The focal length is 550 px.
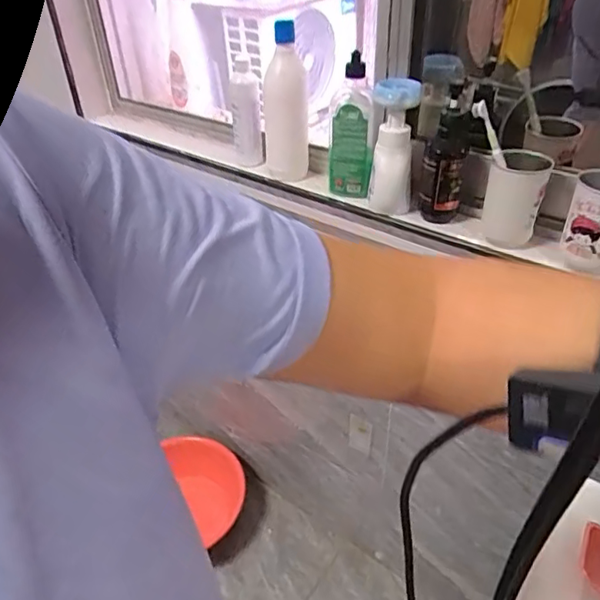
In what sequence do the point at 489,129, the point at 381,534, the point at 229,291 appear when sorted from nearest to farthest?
the point at 229,291
the point at 489,129
the point at 381,534

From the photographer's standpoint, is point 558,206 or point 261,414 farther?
point 261,414

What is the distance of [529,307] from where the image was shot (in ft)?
0.795

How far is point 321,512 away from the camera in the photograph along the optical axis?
1.538 metres

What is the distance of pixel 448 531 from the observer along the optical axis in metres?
1.167

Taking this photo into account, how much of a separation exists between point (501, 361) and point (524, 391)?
0.045 metres

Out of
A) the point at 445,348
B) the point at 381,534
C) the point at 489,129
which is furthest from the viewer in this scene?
the point at 381,534

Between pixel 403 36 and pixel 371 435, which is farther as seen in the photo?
pixel 371 435

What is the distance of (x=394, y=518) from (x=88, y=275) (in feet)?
4.283

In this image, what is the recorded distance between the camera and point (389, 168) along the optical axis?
89.3 centimetres

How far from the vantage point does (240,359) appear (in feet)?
0.790

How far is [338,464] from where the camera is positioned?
1.374 meters

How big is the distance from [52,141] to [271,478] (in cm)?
153.6

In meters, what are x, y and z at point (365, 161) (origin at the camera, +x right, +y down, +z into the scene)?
(0.105, -0.224, 0.891)

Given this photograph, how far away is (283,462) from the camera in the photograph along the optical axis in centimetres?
154.9

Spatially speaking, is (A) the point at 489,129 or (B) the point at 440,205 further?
(B) the point at 440,205

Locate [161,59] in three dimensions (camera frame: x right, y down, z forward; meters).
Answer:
(-0.325, -0.562, 1.286)

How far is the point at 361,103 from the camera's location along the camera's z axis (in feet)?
2.928

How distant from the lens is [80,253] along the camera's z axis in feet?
0.675

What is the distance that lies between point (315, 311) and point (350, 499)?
50.50 inches

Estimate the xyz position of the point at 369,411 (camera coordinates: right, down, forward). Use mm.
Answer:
(147, 236, 1162)

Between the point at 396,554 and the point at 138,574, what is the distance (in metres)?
1.350

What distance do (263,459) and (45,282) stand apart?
149.1cm
